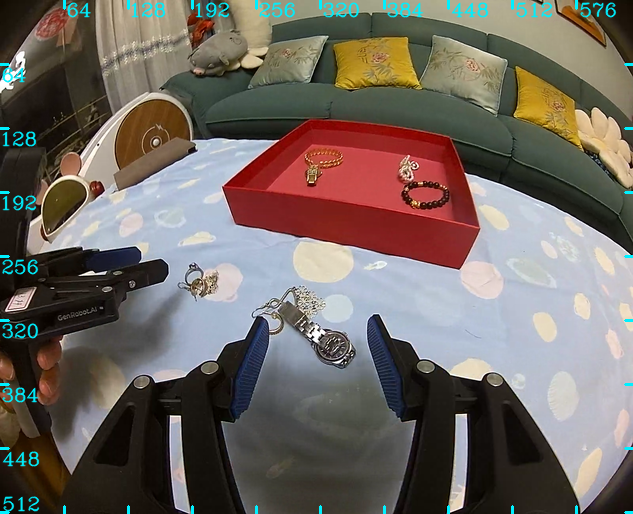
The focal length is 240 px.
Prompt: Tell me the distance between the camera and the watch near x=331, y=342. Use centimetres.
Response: 15.6 centimeters.

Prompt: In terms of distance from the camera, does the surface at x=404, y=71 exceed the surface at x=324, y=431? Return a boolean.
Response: True

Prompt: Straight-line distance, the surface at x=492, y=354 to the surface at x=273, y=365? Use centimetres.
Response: Close to 16.3 centimeters.

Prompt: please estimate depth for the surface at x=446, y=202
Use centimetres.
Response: Roughly 26.2 centimeters from the viewpoint.

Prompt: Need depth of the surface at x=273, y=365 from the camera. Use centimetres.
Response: The surface at x=273, y=365 sits about 15.4 centimeters away.

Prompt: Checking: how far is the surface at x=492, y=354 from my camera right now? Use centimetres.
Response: I'd say 13.8 centimeters.

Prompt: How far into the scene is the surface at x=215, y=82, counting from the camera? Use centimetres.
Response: Roughly 102.3 centimeters.

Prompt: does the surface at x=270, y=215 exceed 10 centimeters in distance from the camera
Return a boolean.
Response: True

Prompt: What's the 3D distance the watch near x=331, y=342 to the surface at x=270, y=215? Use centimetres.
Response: About 13.4 centimeters apart.

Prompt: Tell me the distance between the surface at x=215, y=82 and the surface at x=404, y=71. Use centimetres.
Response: The distance is about 100.8 centimeters.

